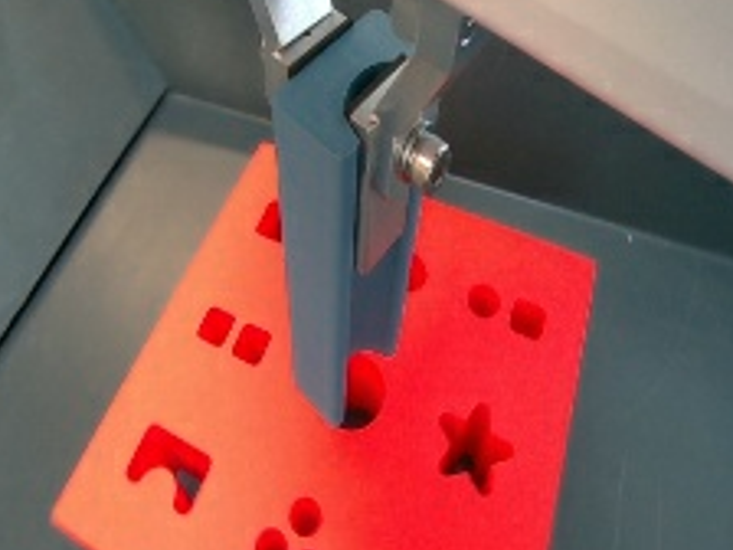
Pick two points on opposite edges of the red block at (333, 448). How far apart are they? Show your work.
Physical span ≈ 22.7 cm
Edges: (129, 377), (550, 524)
Span in pixels = √((550 − 129)² + (524 − 377)²) = 446 px
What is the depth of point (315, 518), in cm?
25.9
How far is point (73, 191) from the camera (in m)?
0.412
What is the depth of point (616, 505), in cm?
28.6
